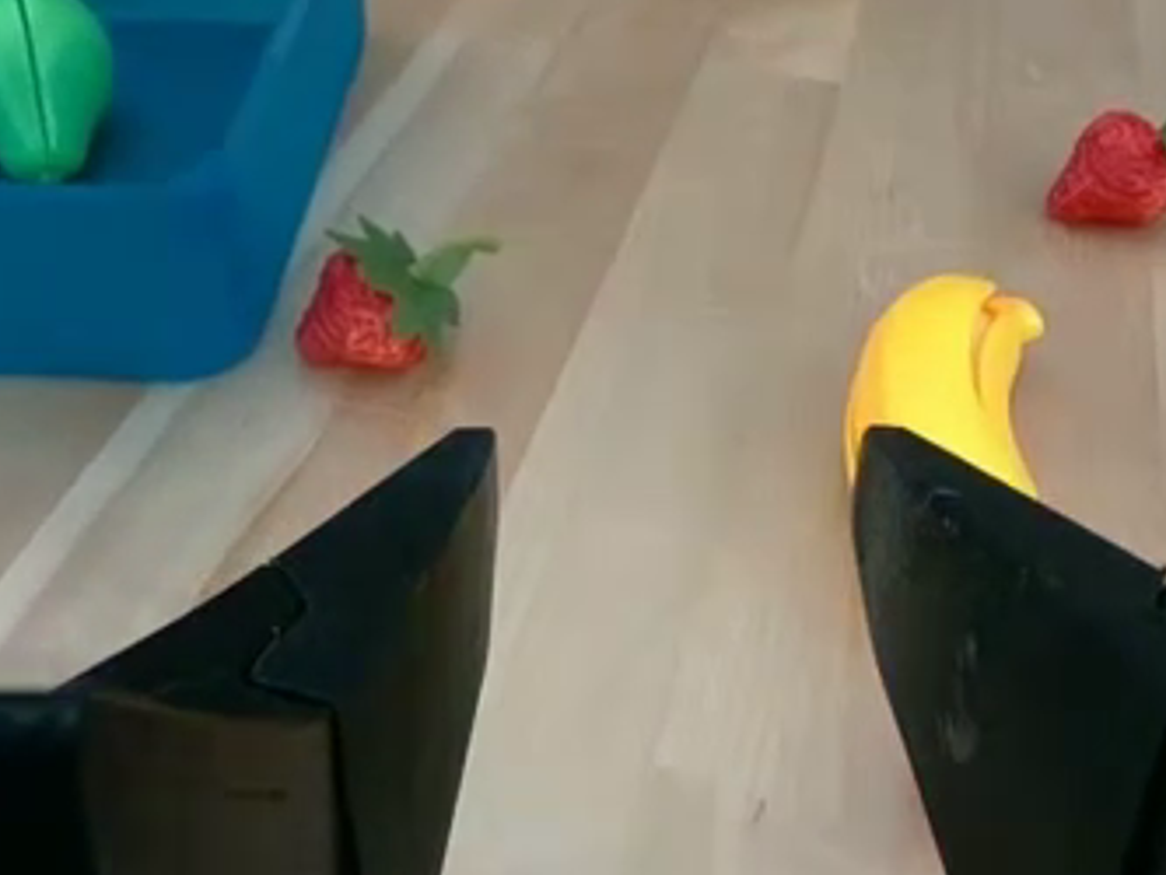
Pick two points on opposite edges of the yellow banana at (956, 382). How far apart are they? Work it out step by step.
Physical span ~ 3.1 cm
Endpoints: (857, 375), (1011, 386)
Apparent span = sqrt((1011 - 857)**2 + (386 - 375)**2) = 154 px
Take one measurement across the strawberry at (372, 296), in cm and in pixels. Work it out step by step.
Physical span ~ 3.4 cm
Endpoints: (316, 287), (457, 312)
Apparent span = sqrt((457 - 316)**2 + (312 - 287)**2) = 143 px
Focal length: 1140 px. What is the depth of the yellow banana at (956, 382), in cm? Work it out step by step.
Distance = focal length * physical span / apparent span = 1140 * 3.1 / 154 = 22.9 cm
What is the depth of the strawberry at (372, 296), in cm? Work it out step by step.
Distance = focal length * physical span / apparent span = 1140 * 3.4 / 143 = 27.1 cm
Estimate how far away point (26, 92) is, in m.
0.31
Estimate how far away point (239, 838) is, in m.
0.05
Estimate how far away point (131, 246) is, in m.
0.24
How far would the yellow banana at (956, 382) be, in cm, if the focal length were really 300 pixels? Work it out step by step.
Distance = focal length * physical span / apparent span = 300 * 3.1 / 154 = 6.0 cm
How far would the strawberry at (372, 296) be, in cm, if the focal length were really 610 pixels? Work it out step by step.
Distance = focal length * physical span / apparent span = 610 * 3.4 / 143 = 14.5 cm
